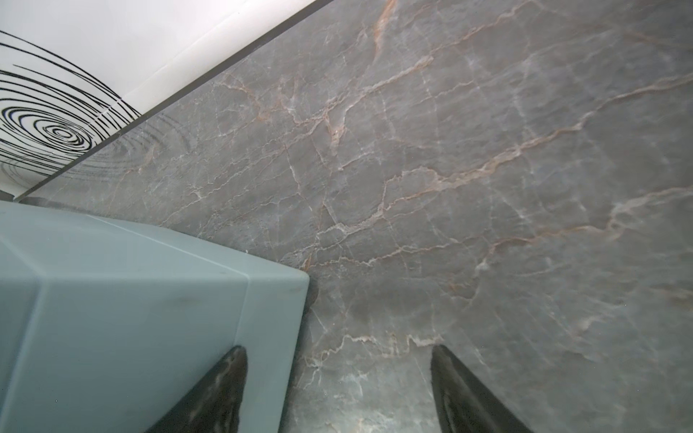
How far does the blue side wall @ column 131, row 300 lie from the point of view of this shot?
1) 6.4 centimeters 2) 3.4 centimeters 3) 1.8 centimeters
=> 1)
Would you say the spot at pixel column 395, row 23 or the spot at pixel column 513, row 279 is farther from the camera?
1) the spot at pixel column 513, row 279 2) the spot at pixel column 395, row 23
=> 2)
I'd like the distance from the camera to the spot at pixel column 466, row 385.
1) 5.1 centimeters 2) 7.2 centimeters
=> 2)
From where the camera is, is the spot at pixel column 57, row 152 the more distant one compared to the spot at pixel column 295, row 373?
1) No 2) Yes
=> 2)
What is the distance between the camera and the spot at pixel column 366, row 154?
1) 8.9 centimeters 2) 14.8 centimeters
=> 2)
